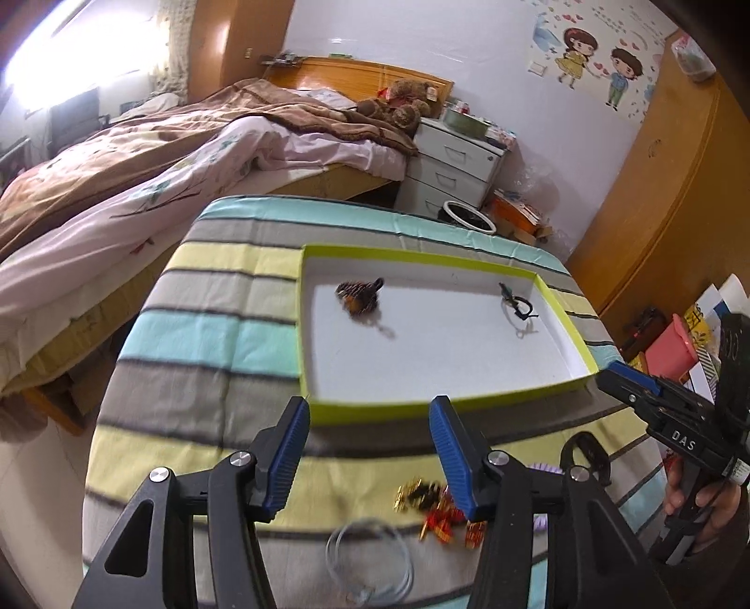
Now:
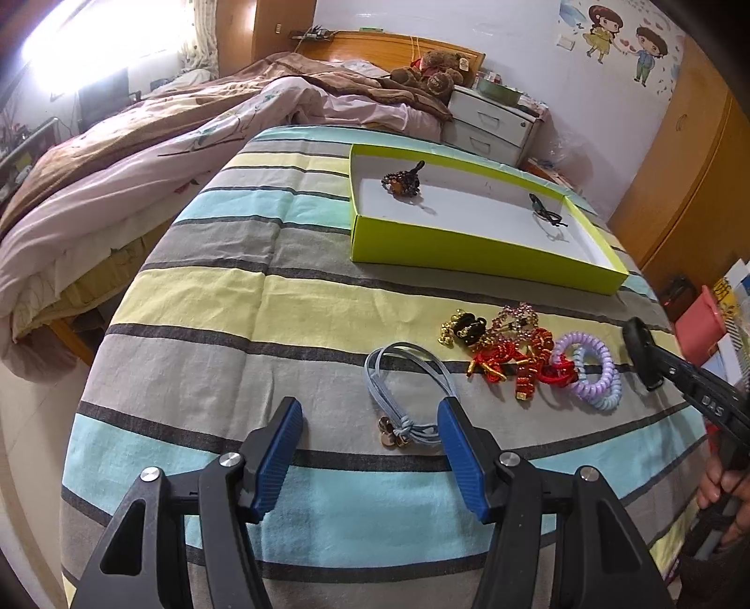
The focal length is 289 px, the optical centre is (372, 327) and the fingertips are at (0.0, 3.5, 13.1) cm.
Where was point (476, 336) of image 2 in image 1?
[429, 504]
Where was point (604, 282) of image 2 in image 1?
[572, 387]
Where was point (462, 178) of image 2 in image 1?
[427, 271]
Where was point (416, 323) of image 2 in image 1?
[372, 492]
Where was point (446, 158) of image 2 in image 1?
[410, 251]
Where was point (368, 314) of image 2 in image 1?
[325, 492]
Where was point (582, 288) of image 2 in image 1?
[547, 395]
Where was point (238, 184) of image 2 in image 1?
[181, 303]
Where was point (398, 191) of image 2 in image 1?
[354, 311]
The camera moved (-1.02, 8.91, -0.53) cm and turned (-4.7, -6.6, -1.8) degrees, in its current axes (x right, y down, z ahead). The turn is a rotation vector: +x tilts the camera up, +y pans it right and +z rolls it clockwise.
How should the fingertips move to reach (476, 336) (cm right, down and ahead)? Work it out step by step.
In image 1: (429, 504)
Lens distortion: too large to triangulate
Depth ≈ 15.4 cm
Right of the camera ≈ 5.9 cm
Down from the camera ≈ 0.5 cm
From the fingertips = (right, down, depth) - fingertips = (5.9, 0.5, 15.4) - (0.0, 3.5, 13.1) = (5.9, -3.0, 2.3) cm
If I closed now, would that point be between the fingertips? no
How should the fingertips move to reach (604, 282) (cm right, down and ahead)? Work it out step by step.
In image 1: (572, 387)
Lens distortion: too large to triangulate
Depth ≈ 20.9 cm
Right of the camera ≈ 22.5 cm
Down from the camera ≈ -4.4 cm
From the fingertips = (right, down, depth) - fingertips = (22.5, -4.4, 20.9) - (0.0, 3.5, 13.1) = (22.5, -7.9, 7.8) cm
If I closed now, would that point be between the fingertips? no
